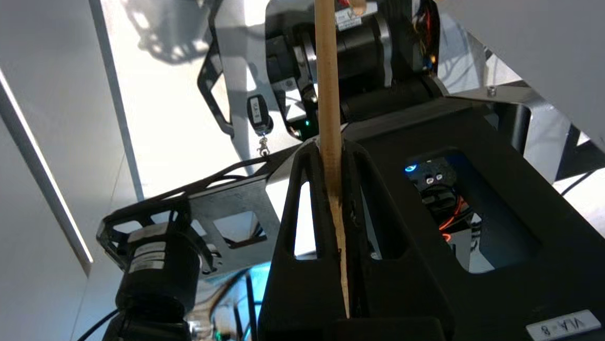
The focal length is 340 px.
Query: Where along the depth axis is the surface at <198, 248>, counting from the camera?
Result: 43.0 cm
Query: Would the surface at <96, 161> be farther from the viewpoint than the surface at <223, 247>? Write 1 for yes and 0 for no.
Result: 1
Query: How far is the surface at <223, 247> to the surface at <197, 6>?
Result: 56.1 cm
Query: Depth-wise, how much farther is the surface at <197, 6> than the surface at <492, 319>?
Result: 52.8 cm
